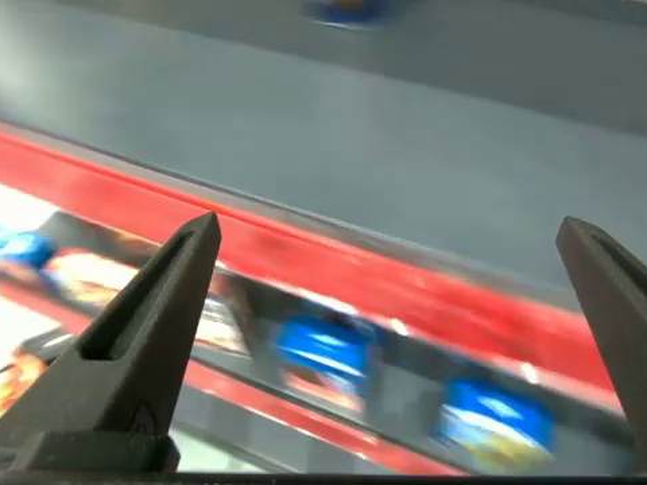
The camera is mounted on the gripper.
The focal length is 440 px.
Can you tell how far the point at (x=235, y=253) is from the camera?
30.0 cm
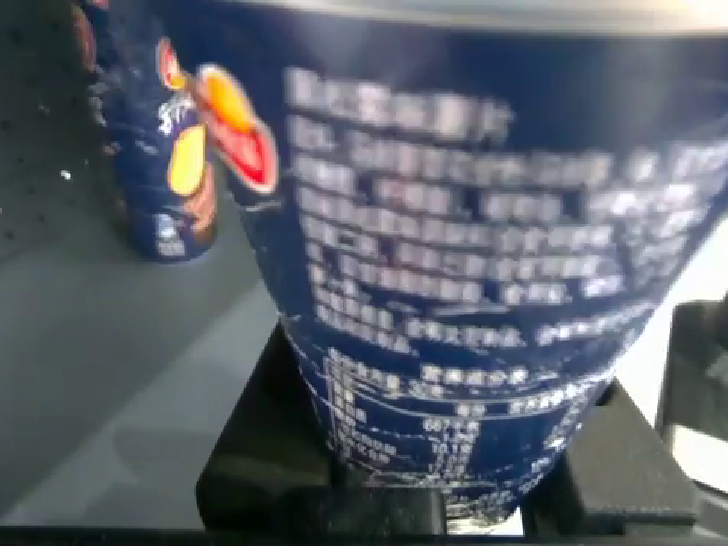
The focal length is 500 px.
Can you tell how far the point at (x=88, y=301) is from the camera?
32.5 cm
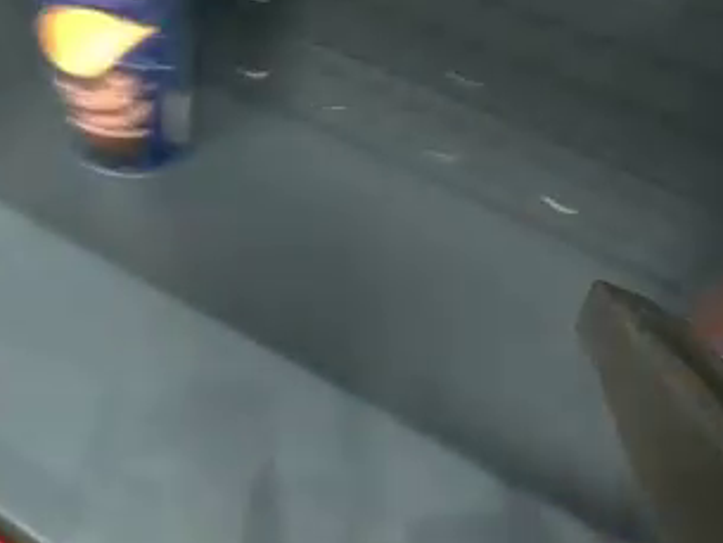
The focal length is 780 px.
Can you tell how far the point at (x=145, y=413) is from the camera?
36.8 cm
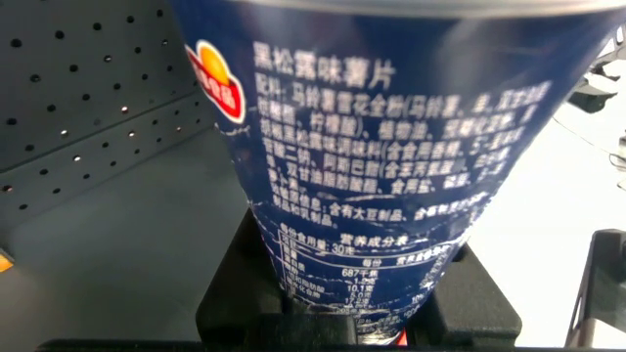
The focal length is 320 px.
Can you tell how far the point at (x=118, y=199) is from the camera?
28.2 cm
